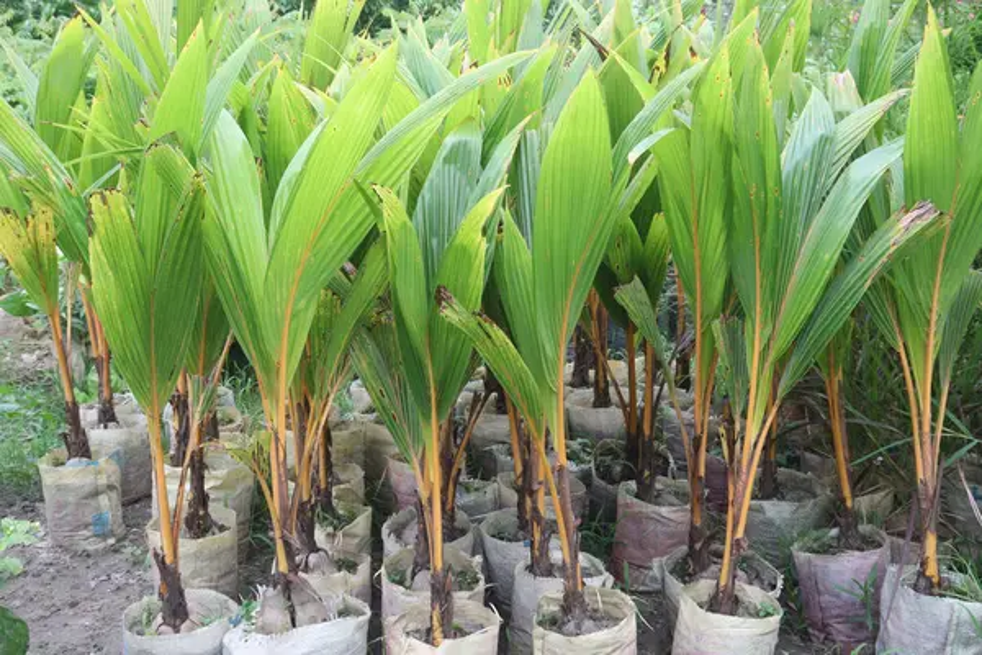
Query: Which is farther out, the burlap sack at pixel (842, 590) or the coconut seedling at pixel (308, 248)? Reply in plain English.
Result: Farther: the burlap sack
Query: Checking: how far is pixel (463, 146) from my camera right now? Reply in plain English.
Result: 2.91 metres, roughly.
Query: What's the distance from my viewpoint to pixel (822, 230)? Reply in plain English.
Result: The depth is 2.85 metres.
